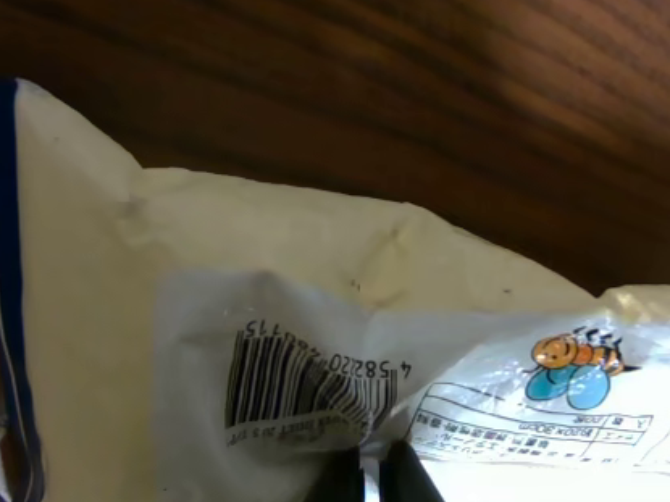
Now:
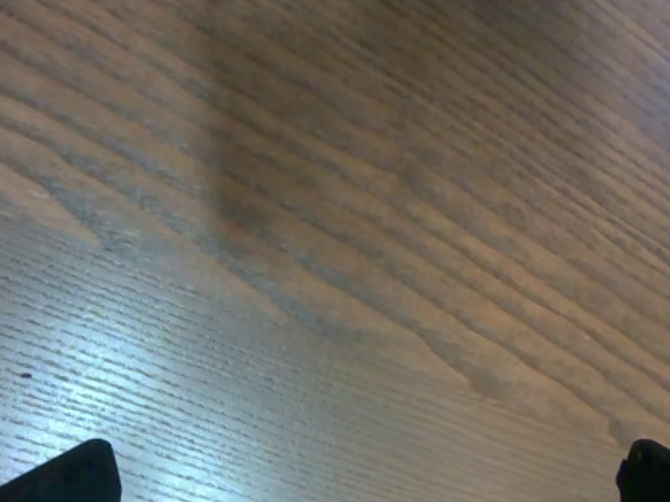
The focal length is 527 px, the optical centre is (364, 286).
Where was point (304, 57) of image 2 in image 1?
out of view
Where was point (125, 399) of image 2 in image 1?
out of view
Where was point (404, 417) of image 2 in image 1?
out of view
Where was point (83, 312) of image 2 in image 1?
out of view
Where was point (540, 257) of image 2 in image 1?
out of view
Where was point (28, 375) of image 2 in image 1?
out of view
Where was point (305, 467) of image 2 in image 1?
out of view
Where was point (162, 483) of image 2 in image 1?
out of view
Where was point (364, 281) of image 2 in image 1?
out of view
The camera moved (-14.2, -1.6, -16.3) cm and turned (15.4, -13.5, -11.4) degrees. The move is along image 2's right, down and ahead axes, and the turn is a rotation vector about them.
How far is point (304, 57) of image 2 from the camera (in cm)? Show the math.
In image 1: out of view, so can't triangulate
Depth by eye: about 19.1 cm
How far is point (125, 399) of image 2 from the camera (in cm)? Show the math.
In image 1: out of view, so can't triangulate
Depth by eye: about 20.0 cm
